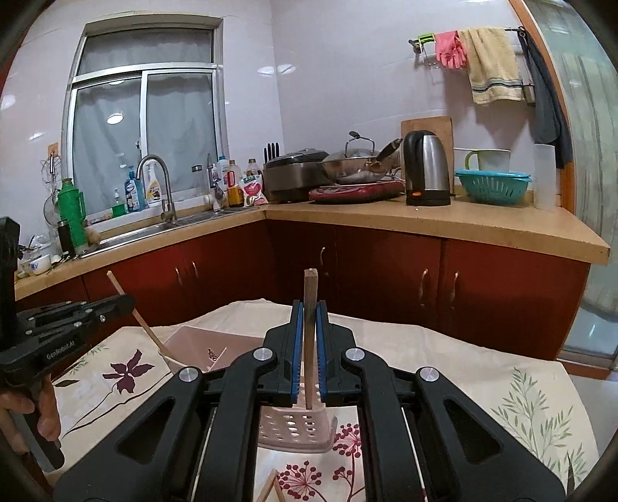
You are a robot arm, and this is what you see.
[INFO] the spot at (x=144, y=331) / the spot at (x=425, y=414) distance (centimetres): 65.2
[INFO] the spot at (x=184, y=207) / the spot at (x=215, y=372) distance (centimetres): 138.2
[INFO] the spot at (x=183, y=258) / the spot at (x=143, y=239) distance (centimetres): 16.7
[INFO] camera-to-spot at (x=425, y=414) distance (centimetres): 5.2
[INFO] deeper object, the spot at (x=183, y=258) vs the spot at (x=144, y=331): spot at (x=183, y=258)
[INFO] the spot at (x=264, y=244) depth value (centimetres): 100.9
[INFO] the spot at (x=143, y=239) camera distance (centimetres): 67.4
